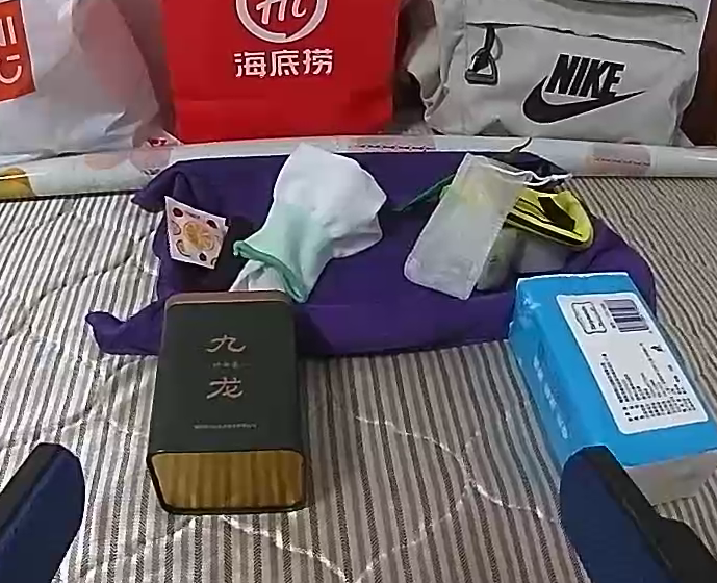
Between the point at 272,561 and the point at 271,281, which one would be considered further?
the point at 271,281

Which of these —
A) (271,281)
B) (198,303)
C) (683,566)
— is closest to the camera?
(683,566)

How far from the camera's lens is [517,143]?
0.614 metres

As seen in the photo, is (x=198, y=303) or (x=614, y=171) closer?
(x=198, y=303)

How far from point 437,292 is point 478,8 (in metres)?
0.320

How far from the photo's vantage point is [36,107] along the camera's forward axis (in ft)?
1.669

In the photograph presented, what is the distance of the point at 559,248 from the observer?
49.1cm

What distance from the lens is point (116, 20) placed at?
0.535m

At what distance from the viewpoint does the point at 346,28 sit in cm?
58.0

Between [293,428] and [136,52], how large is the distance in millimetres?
443

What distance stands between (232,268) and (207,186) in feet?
0.335

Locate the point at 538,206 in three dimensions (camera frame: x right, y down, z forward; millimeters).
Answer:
(141, -66, 484)

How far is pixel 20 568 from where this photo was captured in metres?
0.080

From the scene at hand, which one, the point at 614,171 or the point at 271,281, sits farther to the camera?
the point at 614,171

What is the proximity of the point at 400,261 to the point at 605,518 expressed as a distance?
16.39 inches

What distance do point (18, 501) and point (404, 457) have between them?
310 millimetres

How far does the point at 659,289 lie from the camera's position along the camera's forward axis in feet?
1.682

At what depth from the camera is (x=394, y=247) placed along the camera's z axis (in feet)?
1.713

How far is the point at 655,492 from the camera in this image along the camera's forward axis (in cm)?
33.5

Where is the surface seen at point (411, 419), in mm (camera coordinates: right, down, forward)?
(34, 81, 401)

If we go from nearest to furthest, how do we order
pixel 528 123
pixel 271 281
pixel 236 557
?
pixel 236 557, pixel 271 281, pixel 528 123

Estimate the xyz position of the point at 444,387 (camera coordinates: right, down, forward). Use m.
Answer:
(0.058, 0.064, 0.422)

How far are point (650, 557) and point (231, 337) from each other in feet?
0.983
